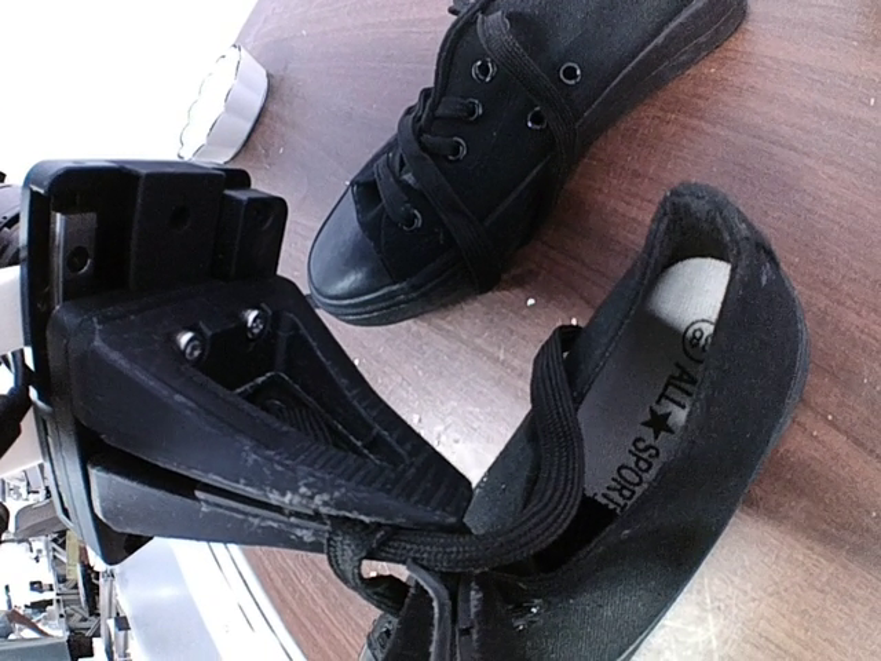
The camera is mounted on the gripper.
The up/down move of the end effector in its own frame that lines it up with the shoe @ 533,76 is 107 millimeters up.
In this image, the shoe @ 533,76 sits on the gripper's right.
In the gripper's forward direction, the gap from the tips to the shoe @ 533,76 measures 90 millimeters.
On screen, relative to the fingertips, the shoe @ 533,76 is higher.
